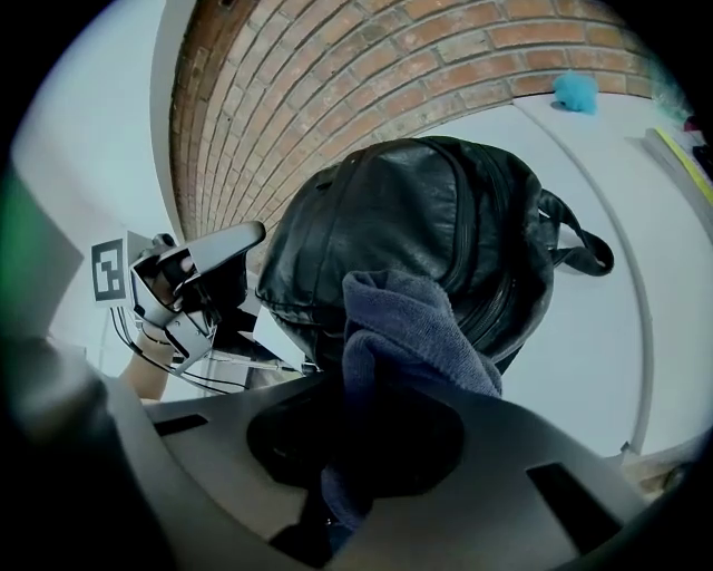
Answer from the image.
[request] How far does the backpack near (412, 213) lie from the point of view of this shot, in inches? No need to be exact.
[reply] 5 inches.
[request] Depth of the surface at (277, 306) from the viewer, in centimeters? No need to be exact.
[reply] The depth is 19 centimeters.
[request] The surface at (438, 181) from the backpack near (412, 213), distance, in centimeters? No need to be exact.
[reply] Best guess: 5 centimeters.
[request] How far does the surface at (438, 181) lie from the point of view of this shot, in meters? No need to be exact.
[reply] About 0.14 meters from the camera.
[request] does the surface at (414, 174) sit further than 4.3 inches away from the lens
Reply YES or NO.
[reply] YES
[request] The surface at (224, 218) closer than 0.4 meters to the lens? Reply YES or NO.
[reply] NO
